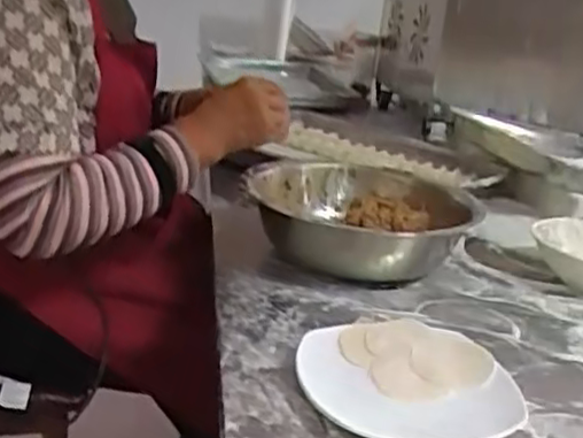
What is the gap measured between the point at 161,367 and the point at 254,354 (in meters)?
0.25

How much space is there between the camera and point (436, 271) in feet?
2.89

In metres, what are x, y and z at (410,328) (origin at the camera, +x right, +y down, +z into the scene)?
(0.114, 0.104, 0.729)

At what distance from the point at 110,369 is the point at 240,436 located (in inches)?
16.07

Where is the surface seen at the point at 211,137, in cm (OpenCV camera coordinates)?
(-9.1, -9.3, 87.5)

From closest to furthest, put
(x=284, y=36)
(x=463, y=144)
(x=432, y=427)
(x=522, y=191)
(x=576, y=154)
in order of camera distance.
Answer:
(x=432, y=427) < (x=522, y=191) < (x=463, y=144) < (x=576, y=154) < (x=284, y=36)

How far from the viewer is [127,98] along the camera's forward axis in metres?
0.88

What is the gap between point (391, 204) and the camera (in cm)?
95.5

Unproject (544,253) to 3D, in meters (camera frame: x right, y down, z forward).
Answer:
(0.319, 0.043, 0.955)

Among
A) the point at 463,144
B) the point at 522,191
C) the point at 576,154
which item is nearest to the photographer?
the point at 522,191

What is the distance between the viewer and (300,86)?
173.1 cm

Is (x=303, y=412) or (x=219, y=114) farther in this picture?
(x=219, y=114)

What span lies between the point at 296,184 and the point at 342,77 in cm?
134.2

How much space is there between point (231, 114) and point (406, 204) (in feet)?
0.84

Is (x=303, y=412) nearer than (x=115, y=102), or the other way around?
(x=303, y=412)

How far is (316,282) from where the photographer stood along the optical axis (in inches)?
32.77

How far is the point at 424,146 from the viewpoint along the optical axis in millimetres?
1362

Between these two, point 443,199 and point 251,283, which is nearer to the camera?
point 251,283

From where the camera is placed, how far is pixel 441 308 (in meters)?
0.81

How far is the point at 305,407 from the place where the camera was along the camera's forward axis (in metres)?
0.60

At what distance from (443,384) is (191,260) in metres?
0.33

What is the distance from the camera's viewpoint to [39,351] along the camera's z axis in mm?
856

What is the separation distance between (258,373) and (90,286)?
29.6 centimetres
